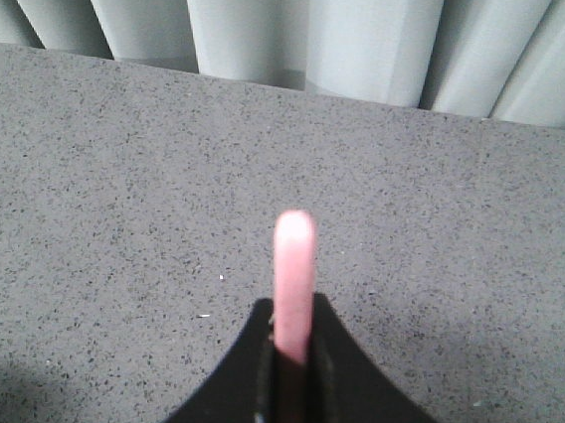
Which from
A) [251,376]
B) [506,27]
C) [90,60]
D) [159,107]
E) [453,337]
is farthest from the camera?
[90,60]

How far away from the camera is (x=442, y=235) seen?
320 mm

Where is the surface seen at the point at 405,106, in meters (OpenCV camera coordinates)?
(0.097, -0.083, 0.385)

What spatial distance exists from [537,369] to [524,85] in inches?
7.60

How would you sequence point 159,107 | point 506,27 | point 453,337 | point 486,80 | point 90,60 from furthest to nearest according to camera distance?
point 90,60
point 159,107
point 486,80
point 506,27
point 453,337

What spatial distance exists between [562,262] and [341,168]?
0.501 feet

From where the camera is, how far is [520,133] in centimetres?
36.4

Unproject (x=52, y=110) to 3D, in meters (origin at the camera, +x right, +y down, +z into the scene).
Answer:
(-0.183, -0.080, 0.392)

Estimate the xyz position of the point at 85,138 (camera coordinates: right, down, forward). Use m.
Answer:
(-0.150, -0.056, 0.375)

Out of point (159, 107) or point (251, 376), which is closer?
point (251, 376)

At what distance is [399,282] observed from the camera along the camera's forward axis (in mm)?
303

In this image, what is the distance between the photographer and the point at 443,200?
335mm

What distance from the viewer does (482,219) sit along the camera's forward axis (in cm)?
32.5

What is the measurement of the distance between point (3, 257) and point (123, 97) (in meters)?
0.15

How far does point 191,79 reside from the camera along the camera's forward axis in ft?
1.33

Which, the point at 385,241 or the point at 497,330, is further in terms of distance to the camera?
the point at 385,241

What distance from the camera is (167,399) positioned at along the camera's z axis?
271 millimetres

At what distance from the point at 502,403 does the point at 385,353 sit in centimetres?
6.5

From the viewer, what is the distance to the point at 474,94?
36.1 centimetres

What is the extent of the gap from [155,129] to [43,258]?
123mm

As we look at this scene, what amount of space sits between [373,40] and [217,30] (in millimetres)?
118

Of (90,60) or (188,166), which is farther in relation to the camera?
(90,60)

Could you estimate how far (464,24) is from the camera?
12.98 inches
